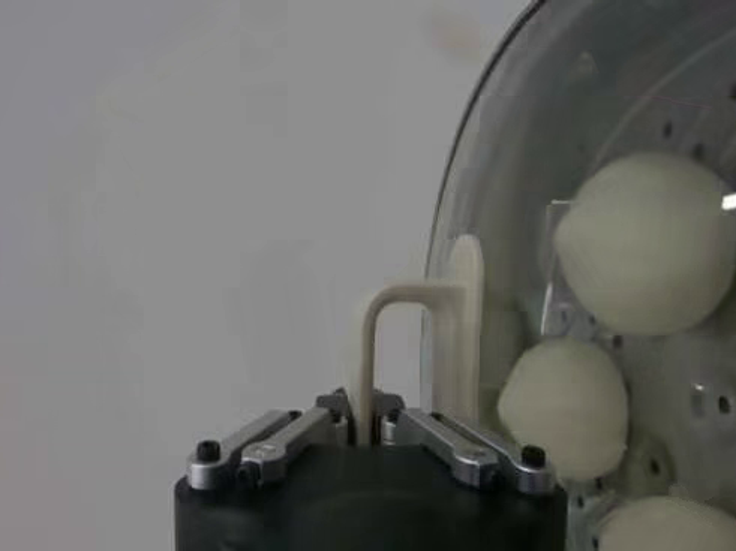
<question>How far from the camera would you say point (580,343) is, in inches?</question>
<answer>11.1 inches</answer>
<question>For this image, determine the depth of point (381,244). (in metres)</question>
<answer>0.521 metres</answer>
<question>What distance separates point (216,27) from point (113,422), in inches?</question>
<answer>16.7 inches</answer>
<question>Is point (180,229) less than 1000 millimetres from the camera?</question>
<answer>yes</answer>
